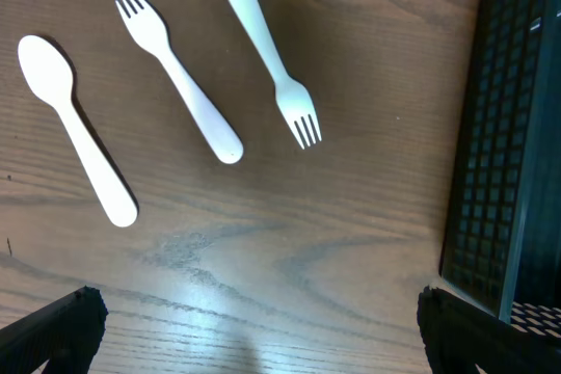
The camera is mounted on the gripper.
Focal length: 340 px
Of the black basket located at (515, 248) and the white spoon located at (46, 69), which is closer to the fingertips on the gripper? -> The black basket
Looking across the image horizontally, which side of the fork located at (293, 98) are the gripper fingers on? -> Left
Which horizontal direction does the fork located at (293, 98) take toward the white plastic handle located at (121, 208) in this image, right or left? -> Left
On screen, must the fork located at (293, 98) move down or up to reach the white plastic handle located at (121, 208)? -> Down
